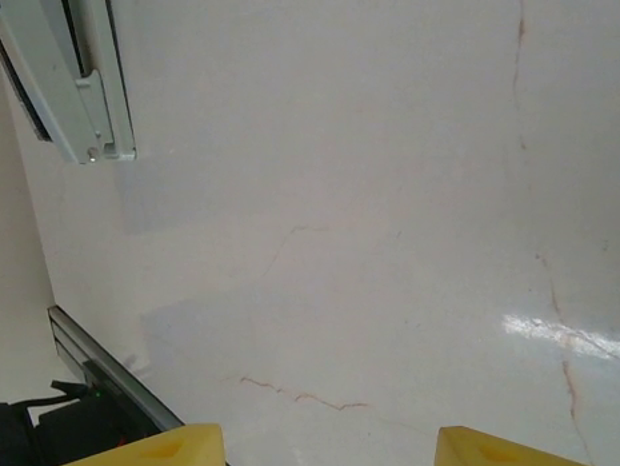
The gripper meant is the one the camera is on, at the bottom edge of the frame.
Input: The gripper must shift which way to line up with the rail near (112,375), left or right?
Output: Left
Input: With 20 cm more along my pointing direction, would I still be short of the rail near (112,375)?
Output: Yes
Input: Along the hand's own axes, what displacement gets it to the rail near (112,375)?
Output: Left 19.9 cm, down 23.9 cm, forward 31.3 cm
